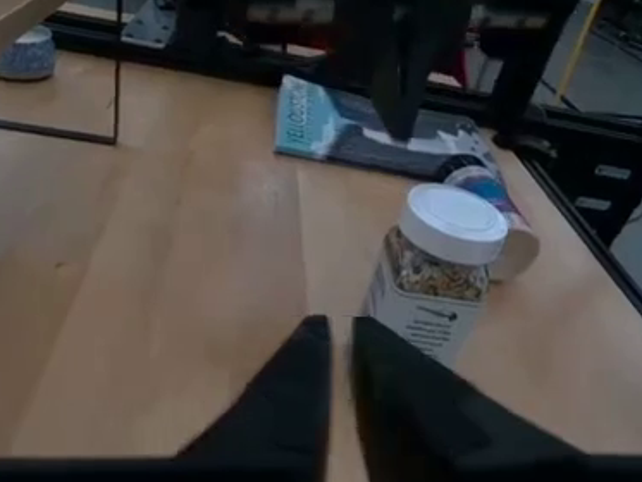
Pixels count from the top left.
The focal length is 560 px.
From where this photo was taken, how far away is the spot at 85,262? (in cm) 31.8 centimetres
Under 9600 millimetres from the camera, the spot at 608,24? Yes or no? yes
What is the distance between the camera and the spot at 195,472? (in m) 0.035 metres
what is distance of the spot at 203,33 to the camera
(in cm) 60.0 centimetres
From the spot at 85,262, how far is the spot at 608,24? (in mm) 5835 millimetres
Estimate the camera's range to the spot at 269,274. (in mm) 348 millimetres
